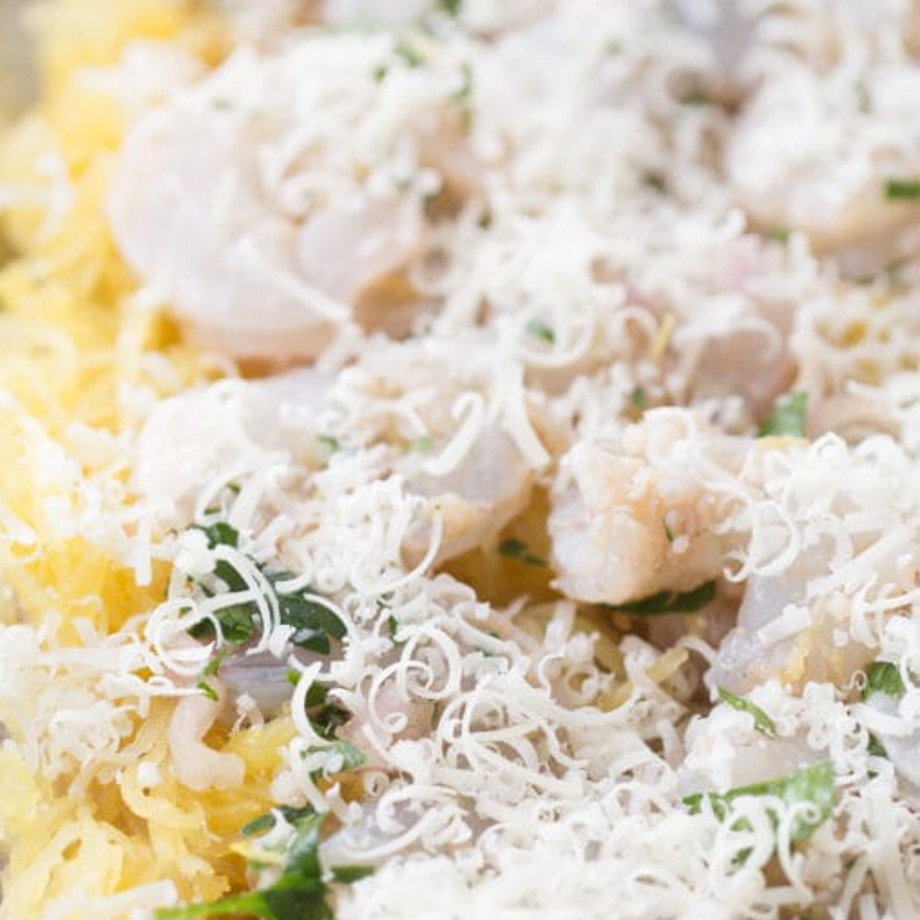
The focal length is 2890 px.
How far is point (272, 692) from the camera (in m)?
0.298
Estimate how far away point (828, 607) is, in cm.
29.8
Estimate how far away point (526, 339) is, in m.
0.331
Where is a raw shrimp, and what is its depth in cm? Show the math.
Location: (272, 203)
Edges: (153, 288), (435, 82)
Apparent size = √((435 − 153)² + (288 − 82)²) = 349 px
Real size ≈ 4.1 cm
Distance from the camera = focal length × real size ÷ apparent size = 2890 × 4.1 ÷ 349 = 34.0 cm
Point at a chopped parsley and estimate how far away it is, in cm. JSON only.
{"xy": [285, 888], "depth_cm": 28.4}
